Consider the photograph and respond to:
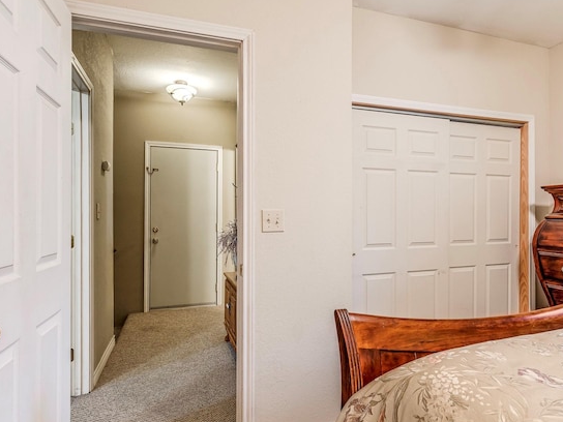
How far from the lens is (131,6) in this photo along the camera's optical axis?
1487mm

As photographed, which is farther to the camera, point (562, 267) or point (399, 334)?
point (562, 267)

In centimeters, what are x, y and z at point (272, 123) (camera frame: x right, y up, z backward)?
(-4, 43, -166)

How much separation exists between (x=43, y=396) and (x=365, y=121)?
2.25 m

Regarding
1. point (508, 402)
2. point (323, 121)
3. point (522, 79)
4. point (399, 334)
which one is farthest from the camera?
point (522, 79)

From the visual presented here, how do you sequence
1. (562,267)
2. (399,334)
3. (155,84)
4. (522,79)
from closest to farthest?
(399,334) < (562,267) < (522,79) < (155,84)

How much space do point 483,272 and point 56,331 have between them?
112 inches

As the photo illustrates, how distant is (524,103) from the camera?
277 cm

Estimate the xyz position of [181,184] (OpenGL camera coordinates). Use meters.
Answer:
(-1.23, 0.33, -4.22)

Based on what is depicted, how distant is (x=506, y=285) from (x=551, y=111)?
1.54 m

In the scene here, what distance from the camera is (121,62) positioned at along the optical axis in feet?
10.7

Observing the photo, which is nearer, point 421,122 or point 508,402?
point 508,402

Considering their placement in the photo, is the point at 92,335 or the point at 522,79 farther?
the point at 522,79

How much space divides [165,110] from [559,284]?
4.20 meters

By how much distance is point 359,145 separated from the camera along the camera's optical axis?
2358mm

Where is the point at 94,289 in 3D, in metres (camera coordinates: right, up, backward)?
(-1.29, -0.54, -2.38)

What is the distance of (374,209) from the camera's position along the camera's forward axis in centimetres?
239

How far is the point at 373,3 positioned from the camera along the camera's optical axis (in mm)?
2285

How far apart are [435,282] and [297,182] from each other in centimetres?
155

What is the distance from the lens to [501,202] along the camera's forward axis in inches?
108

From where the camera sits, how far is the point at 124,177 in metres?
4.01

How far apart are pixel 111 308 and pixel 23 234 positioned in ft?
7.13

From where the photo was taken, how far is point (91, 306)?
89.6 inches
